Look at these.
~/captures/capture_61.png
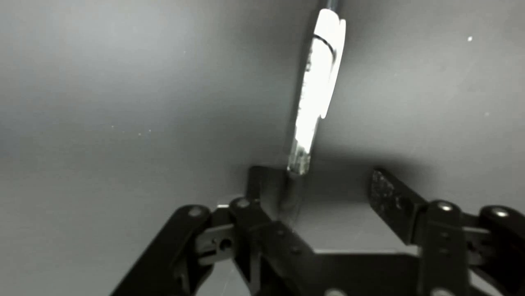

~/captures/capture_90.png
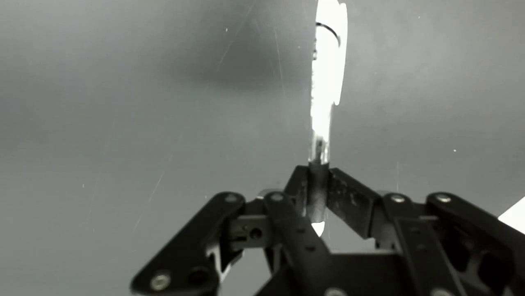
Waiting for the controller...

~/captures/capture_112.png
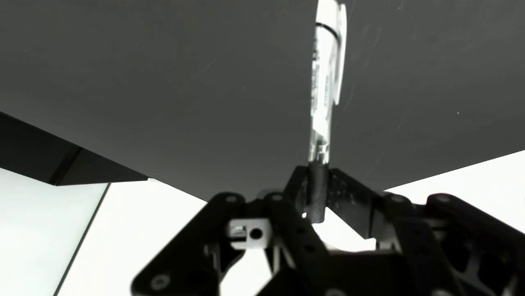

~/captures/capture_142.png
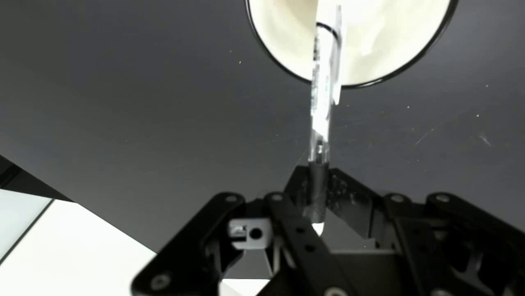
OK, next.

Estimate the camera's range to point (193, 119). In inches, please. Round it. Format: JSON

{"answer_in": 14}

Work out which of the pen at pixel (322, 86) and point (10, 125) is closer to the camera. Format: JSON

{"answer": "pen at pixel (322, 86)"}

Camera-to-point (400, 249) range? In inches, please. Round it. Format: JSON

{"answer_in": 3}

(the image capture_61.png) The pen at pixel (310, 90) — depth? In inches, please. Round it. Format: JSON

{"answer_in": 6}

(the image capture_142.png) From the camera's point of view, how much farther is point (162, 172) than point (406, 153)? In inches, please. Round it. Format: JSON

{"answer_in": 6}

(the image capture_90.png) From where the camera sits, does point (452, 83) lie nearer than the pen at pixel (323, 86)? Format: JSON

{"answer": false}

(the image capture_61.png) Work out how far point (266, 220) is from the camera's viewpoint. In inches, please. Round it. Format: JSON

{"answer_in": 4}

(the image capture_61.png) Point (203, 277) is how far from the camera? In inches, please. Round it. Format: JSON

{"answer_in": 5}

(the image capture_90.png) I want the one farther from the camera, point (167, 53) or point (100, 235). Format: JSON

{"answer": "point (100, 235)"}

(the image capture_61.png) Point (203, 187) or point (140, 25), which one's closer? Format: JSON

{"answer": "point (140, 25)"}

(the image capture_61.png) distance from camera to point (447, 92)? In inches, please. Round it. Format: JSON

{"answer_in": 6}

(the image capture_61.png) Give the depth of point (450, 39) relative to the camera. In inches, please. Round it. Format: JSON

{"answer_in": 6}

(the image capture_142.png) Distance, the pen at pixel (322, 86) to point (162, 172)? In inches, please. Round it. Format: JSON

{"answer_in": 15}

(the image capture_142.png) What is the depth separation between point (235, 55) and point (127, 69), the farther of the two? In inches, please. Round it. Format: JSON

{"answer_in": 2}

